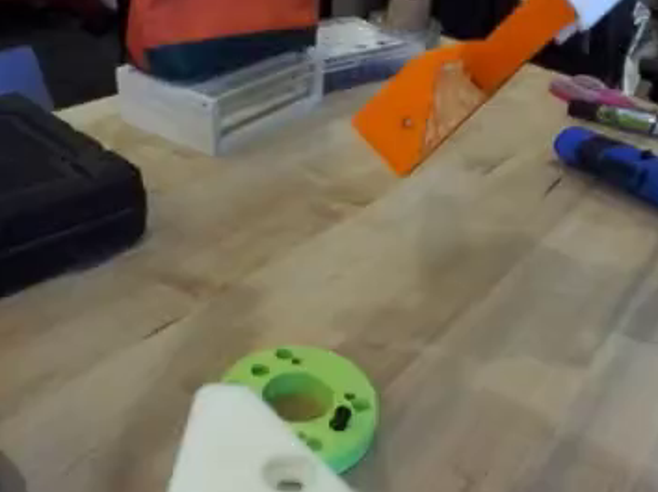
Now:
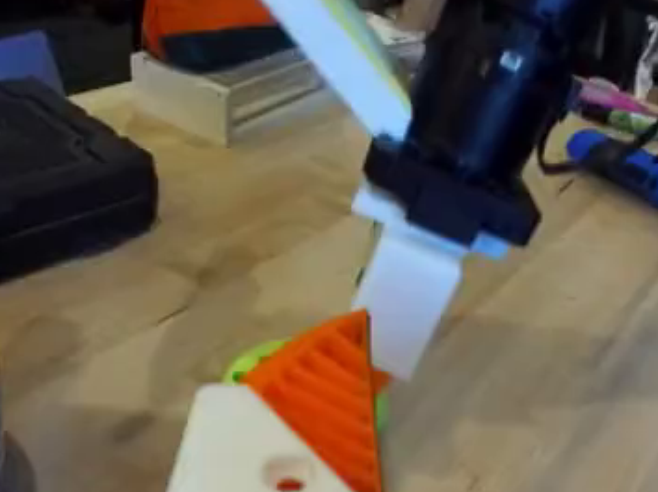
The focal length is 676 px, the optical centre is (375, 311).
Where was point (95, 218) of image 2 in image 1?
[84, 232]
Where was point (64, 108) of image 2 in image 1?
[50, 124]
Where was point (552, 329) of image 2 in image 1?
[545, 328]
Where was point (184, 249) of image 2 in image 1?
[175, 261]
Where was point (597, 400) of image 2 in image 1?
[591, 397]
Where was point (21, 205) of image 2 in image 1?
[9, 222]
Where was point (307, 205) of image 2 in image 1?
[297, 212]
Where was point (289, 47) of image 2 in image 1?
[276, 54]
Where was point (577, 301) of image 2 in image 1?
[568, 299]
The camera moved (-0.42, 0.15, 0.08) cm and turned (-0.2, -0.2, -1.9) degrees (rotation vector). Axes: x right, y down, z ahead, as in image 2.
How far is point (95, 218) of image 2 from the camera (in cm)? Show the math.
Same point in image 1: (84, 232)
Lens distortion: small
Without the rotation = (84, 232) rotated by (0.2, 0.2, 1.9) degrees = (89, 220)
Parallax in x = 89 - 95 = -6 px, too small to triangulate
Depth ≈ 44.5 cm
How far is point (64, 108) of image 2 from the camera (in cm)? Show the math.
Same point in image 1: (50, 124)
Lens distortion: small
Without the rotation = (50, 124) rotated by (0.2, 0.2, 1.9) degrees = (59, 111)
Parallax in x = 59 - 64 = -5 px, too small to triangulate
Depth ≈ 48.7 cm
